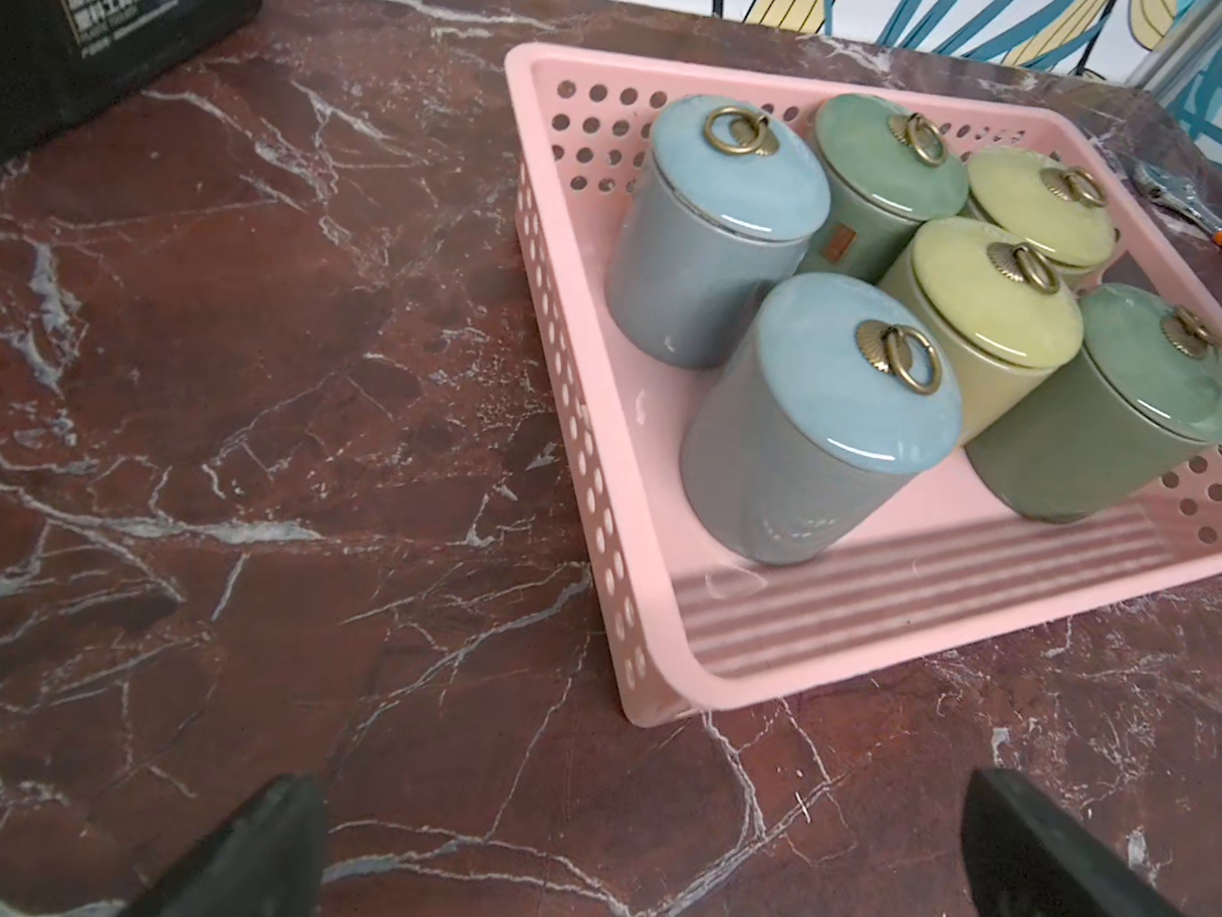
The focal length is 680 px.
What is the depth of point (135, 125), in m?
0.310
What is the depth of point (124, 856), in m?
0.184
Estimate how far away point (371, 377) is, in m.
0.279
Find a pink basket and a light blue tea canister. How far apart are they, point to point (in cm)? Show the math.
Pink basket: at (727, 634), depth ≈ 26.5 cm
Light blue tea canister: at (734, 195), depth ≈ 26.0 cm
Gap across the image ≈ 16.0 cm
Depth gap = 26.5 − 26.0 = 0.5 cm
Straight-line distance = √(gap across the image² + depth gap²) = √(16.0² + 0.5²) = 16.0 cm
